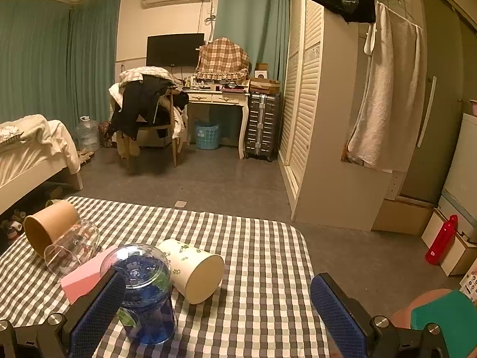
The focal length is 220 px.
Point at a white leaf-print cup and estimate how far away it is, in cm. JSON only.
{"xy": [196, 271], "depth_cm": 24.3}
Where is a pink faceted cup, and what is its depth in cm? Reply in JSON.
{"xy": [82, 280], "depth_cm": 21.8}
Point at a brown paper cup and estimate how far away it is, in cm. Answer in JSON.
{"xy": [50, 226], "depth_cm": 26.7}
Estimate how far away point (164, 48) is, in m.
2.104
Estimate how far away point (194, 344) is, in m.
0.220
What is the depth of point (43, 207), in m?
1.253
